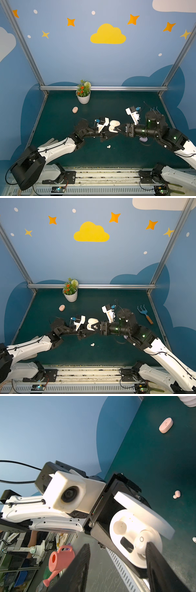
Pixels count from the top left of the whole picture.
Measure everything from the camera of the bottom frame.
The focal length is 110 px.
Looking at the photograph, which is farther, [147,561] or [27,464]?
[27,464]

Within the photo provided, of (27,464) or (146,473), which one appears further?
(27,464)

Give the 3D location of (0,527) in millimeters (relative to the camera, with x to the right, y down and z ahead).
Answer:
(-266, 84, 360)

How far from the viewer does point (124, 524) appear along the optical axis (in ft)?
0.402

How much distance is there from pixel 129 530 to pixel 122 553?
0.022 metres

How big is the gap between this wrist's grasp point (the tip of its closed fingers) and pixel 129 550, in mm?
23

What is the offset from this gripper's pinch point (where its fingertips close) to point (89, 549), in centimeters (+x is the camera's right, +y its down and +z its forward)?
(-2.1, 0.3, 0.9)

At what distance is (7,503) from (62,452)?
15.65 inches

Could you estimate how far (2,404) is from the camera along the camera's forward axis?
1.658ft

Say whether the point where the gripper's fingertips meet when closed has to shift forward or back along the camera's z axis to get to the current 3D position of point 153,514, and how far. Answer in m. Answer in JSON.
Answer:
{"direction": "back", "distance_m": 0.017}

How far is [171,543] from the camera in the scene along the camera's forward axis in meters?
0.321

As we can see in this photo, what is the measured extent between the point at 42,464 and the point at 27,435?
0.140 metres

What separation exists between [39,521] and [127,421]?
0.737 metres

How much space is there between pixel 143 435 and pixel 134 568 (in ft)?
2.003

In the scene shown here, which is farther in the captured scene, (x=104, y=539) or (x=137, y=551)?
(x=104, y=539)

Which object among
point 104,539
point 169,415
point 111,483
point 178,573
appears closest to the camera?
point 104,539

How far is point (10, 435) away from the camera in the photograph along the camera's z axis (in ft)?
1.818

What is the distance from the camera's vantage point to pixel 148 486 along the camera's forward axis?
442 millimetres

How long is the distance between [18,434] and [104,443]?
1.437 ft

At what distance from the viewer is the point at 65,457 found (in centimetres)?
67.4

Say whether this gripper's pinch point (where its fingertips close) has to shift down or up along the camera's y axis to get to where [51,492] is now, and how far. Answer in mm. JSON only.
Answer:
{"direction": "up", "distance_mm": 45}

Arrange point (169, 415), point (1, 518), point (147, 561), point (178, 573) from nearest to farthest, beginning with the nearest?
1. point (147, 561)
2. point (178, 573)
3. point (1, 518)
4. point (169, 415)

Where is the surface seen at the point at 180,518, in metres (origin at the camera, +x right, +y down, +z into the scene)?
(0.260, 0.073, 0.314)

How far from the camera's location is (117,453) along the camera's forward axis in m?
0.717

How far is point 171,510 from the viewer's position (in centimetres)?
34.2

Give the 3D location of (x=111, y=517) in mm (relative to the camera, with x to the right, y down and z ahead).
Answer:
(21, 31, 161)

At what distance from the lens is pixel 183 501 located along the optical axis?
318 millimetres
